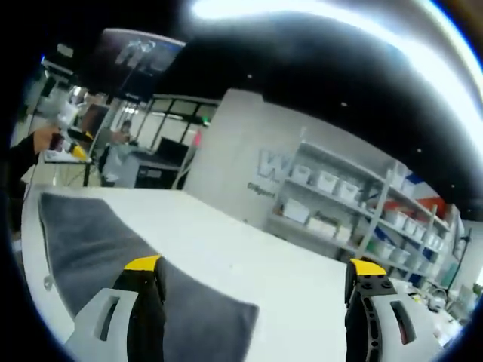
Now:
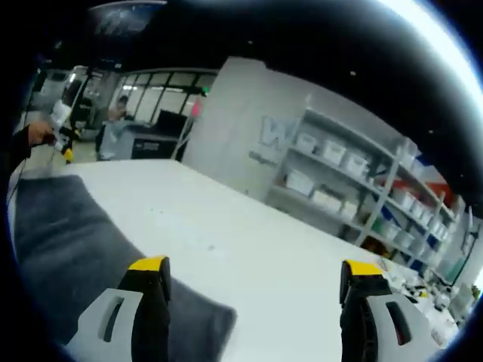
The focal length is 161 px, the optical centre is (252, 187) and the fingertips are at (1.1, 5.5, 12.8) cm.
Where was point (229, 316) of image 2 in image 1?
[253, 310]
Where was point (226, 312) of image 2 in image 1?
[251, 307]
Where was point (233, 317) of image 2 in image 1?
[257, 309]
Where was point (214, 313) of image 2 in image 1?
[242, 309]
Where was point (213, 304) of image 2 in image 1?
[241, 303]
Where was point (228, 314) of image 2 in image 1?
[253, 309]
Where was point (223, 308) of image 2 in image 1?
[248, 305]
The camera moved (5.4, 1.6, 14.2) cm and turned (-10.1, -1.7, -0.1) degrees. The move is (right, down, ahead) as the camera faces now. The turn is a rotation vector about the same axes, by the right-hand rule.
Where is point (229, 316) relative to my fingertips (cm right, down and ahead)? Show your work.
In image 1: (253, 310)
Lens distortion: large, but it has little effect on this depth
Without the rotation = (253, 310) rotated by (10.1, 1.7, 0.1) degrees = (257, 270)
Parallax in y = 270 - 316 = -46 px
Pixels from centre = 270 - 187 = 83 px
Depth = (focal length * move down - pixels from centre * move ahead) / parallax = (161 * 1.6 - 83 * 14.2) / (-46) = (257.6 - 1178.6) / (-46) = -921 / (-46) = 20.0 cm
Right of the camera: about -3.8 cm
Down from the camera: about 21.2 cm
From the fingertips = (right, down, depth) - fingertips = (-3.8, 21.2, 20.0) - (1.1, 5.5, 12.8) = (-4.9, 15.7, 7.2) cm
Between the fingers? no
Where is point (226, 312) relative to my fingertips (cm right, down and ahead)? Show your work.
In image 1: (251, 307)
Lens distortion: large, but it has little effect on this depth
Without the rotation = (251, 307) rotated by (10.1, 1.7, 0.1) degrees = (255, 268)
Parallax in y = 268 - 312 = -44 px
Pixels from centre = 268 - 187 = 81 px
Depth = (focal length * move down - pixels from centre * move ahead) / parallax = (161 * 1.6 - 81 * 14.2) / (-44) = (257.6 - 1150.2) / (-44) = -892.6 / (-44) = 20.3 cm
Right of the camera: about -4.3 cm
Down from the camera: about 20.6 cm
From the fingertips = (right, down, depth) - fingertips = (-4.3, 20.6, 20.3) - (1.1, 5.5, 12.8) = (-5.4, 15.1, 7.5) cm
Between the fingers? no
